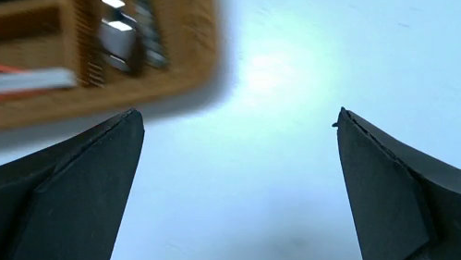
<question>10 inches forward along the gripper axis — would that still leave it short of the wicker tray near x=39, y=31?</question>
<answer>nope</answer>
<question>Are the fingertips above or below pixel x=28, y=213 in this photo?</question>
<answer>The fingertips appear above pixel x=28, y=213 in the photo.</answer>
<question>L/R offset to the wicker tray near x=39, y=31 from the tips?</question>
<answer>That's 21.3 centimeters to the left.</answer>
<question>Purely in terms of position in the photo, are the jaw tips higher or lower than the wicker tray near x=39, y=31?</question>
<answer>The jaw tips are lower in the photo.</answer>
